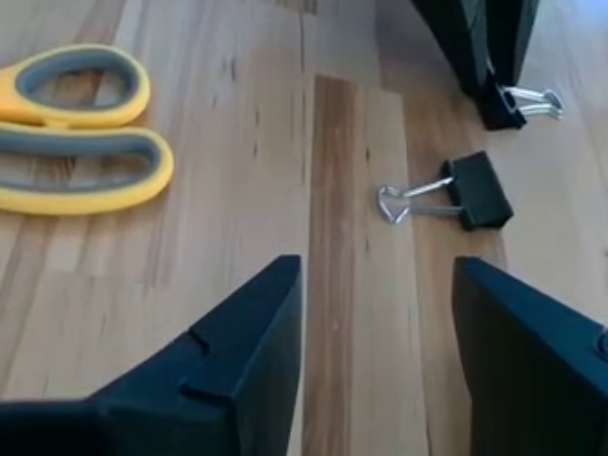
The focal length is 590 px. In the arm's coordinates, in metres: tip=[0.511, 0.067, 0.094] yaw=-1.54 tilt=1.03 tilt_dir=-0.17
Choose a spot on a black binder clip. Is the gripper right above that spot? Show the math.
Black binder clip: pixel (483, 208)
Going straight down, the gripper lands at: (268, 415)
Offset right in the picture ≈ 0.085 m
Offset up in the picture ≈ 0.088 m
Picture right, in the arm's axes = (cos(yaw), sin(yaw)) = (cos(-1.54), sin(-1.54)) = (0.031, -1.000)
Picture up, in the arm's axes = (-sin(yaw), cos(yaw)) = (1.000, 0.031)
Move = offset right × picture right + offset up × picture up = 0.085 × (0.031, -1.000) + 0.088 × (1.000, 0.031) = (0.091, -0.082) m
New position = tip + move = (0.511, 0.067) + (0.091, -0.082) = (0.602, -0.015) m
Distance to move = √(0.091² + (-0.082)²) = 0.122 m
Lined up (within 0.02 m)? 0.122 ≥ 0.02, so no
